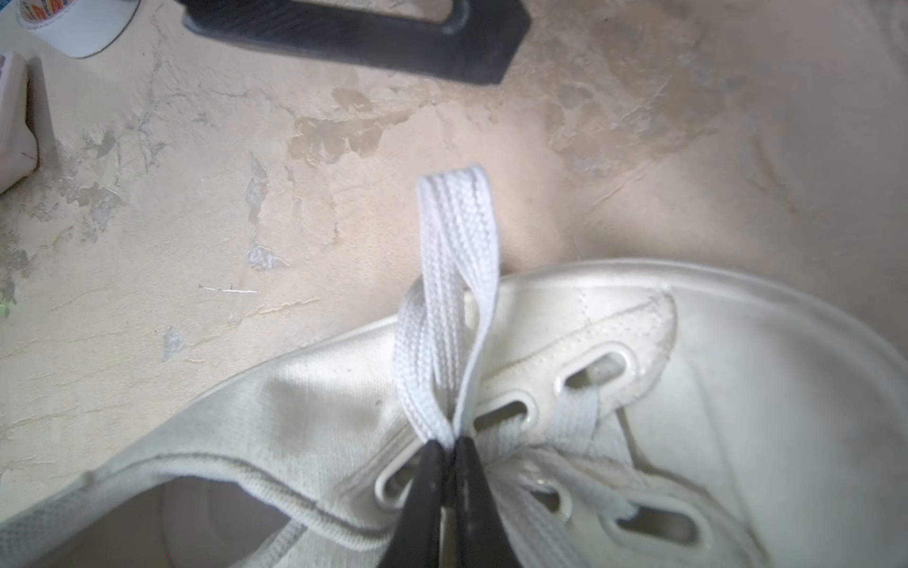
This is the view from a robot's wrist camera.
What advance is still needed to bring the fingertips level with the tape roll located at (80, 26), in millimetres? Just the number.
224
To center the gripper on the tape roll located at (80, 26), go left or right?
left
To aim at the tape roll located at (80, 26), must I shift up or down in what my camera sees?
up
